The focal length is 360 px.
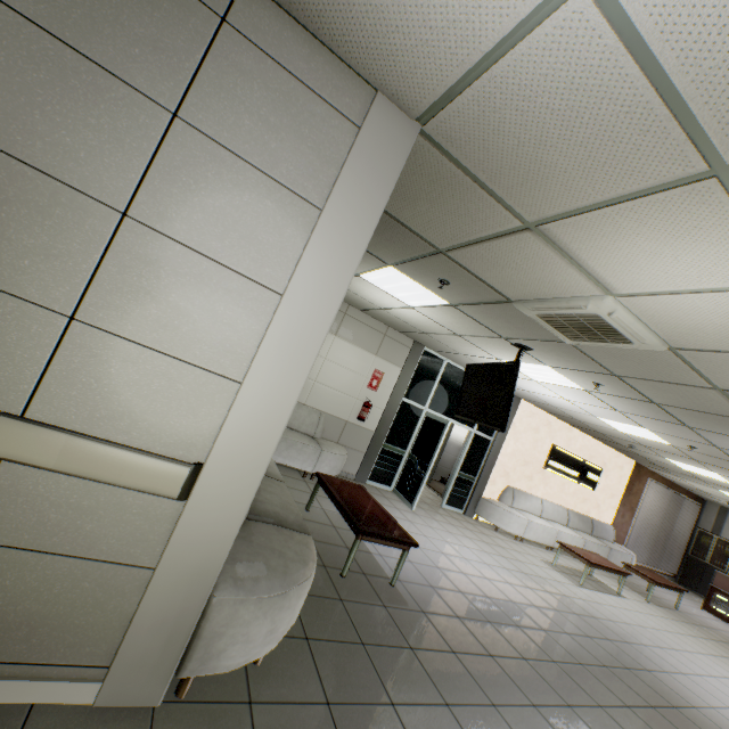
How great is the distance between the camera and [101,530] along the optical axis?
64.8 inches

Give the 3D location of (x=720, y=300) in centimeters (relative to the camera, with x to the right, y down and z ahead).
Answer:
(229, -41, 234)

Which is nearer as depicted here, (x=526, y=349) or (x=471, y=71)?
(x=471, y=71)

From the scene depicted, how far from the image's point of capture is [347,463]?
773 centimetres

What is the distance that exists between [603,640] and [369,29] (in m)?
7.16

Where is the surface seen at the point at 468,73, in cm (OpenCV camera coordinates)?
(46, -129, 161)

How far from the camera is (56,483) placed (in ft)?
5.11

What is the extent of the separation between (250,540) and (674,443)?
8.02 m

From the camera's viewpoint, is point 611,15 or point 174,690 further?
point 174,690

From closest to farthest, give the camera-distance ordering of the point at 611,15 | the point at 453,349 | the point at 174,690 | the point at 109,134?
1. the point at 611,15
2. the point at 109,134
3. the point at 174,690
4. the point at 453,349

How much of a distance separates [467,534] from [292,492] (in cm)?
406

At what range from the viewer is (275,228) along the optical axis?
180cm

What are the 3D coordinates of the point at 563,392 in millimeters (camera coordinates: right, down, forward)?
(3677, 516, 6742)

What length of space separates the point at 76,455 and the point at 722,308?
3762 millimetres

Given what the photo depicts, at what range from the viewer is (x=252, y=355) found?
1.83 meters

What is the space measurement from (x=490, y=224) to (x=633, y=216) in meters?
0.87

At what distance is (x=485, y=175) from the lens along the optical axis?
2.17m

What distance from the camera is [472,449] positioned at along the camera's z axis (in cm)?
912

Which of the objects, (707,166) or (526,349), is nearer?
(707,166)

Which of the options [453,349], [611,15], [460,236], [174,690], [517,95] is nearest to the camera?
[611,15]

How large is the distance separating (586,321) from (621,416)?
4388mm

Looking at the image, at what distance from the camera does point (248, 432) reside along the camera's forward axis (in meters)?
1.83

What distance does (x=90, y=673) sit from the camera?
1.69 meters
